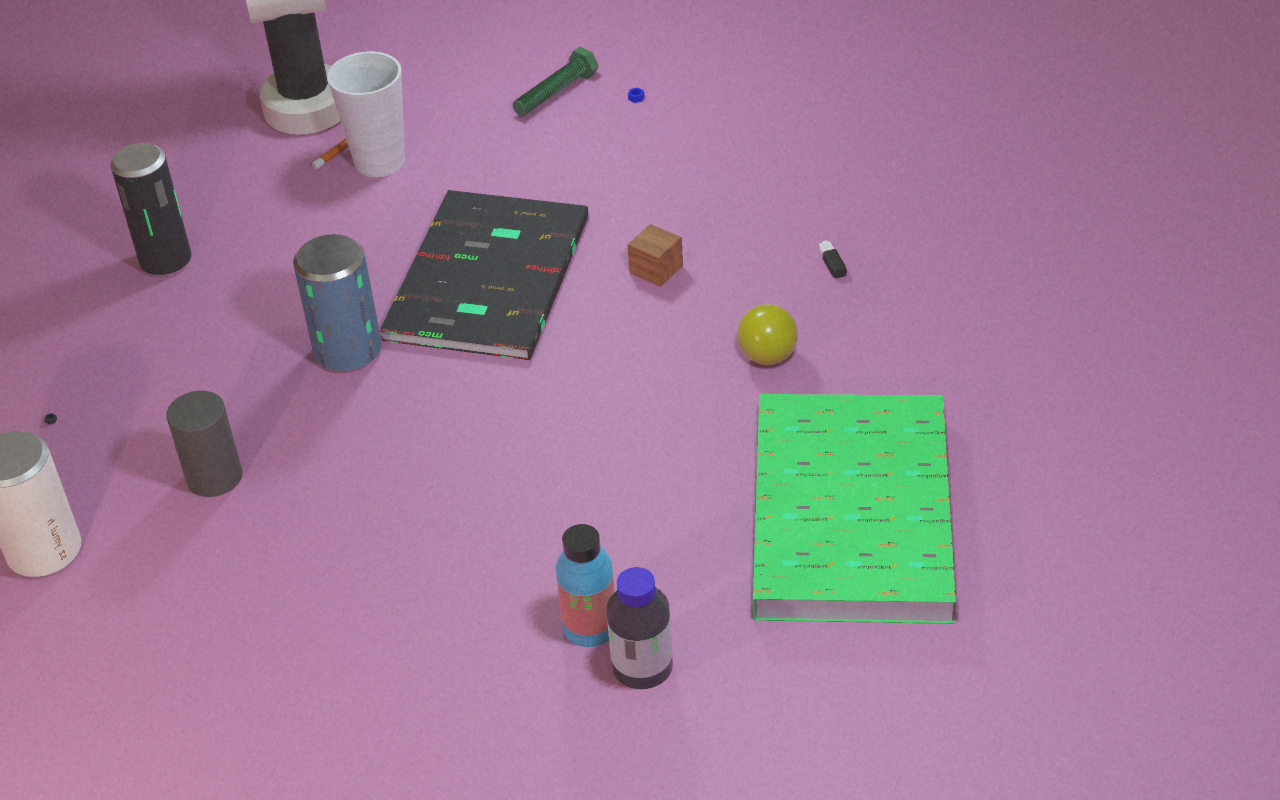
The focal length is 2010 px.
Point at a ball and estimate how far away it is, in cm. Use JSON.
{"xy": [767, 334], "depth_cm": 185.6}
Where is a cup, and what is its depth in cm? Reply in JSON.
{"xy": [370, 110], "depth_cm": 206.1}
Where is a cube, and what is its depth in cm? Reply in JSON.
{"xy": [655, 255], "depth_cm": 195.8}
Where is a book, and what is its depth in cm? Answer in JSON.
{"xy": [852, 510], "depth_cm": 172.1}
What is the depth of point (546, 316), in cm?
195.4
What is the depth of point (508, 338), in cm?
192.0
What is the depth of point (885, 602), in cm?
165.2
